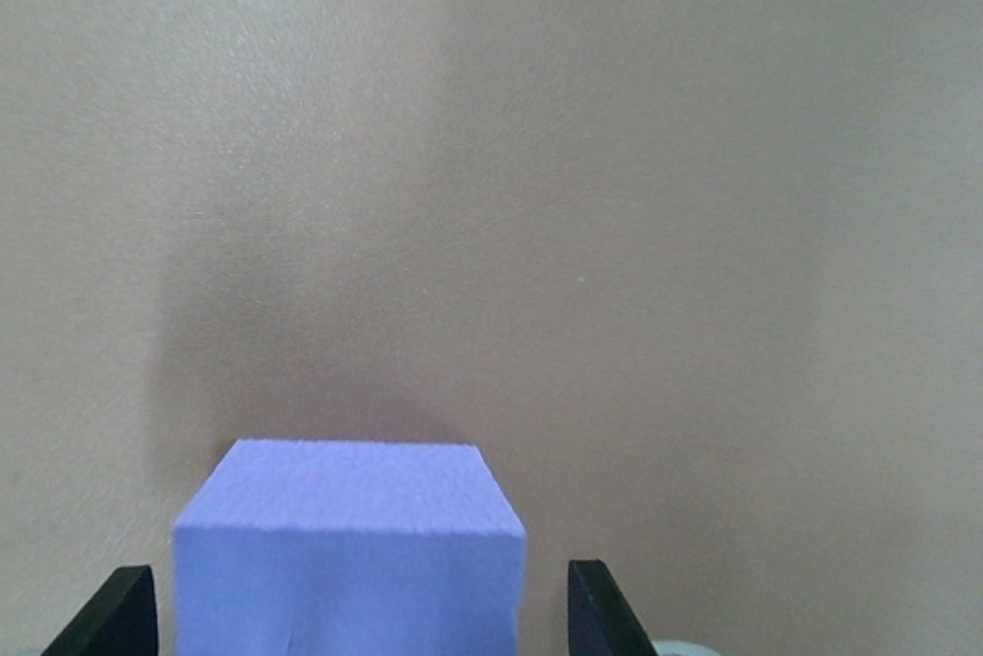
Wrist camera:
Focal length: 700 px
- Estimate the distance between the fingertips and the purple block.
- 0.047 m
